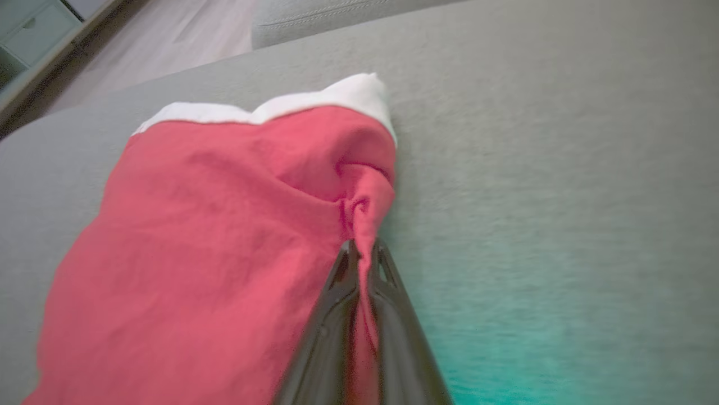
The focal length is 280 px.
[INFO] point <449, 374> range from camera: 9.5 cm
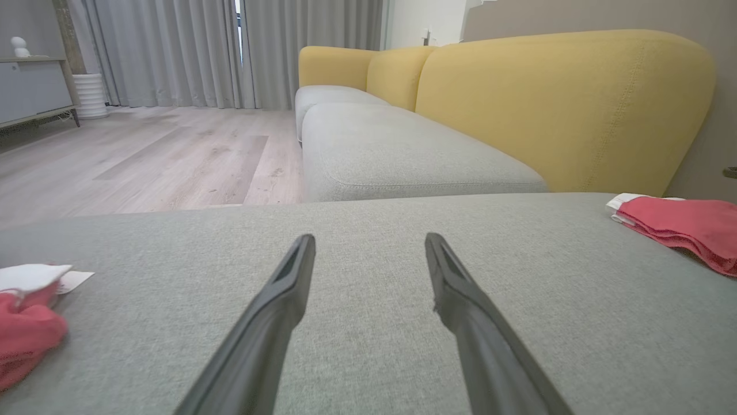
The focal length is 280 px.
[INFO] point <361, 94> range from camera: 195.6 cm
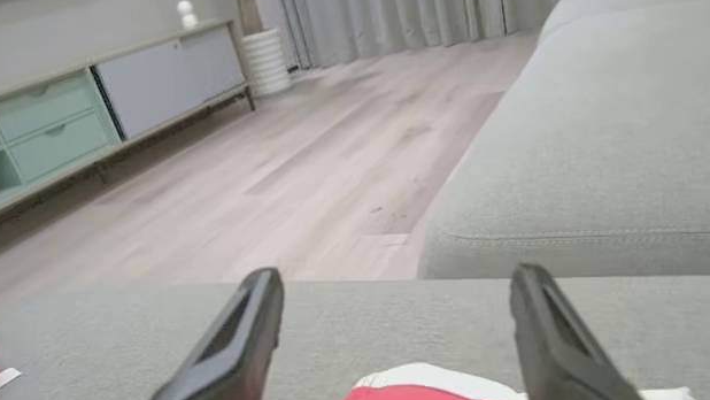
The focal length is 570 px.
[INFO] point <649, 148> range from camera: 57.9 cm
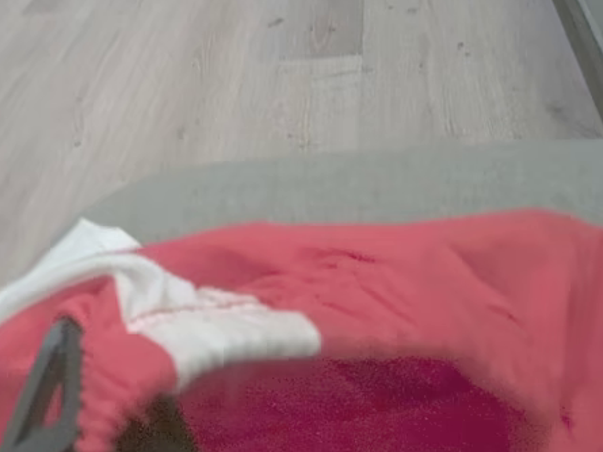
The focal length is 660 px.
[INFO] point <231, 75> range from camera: 116.9 cm
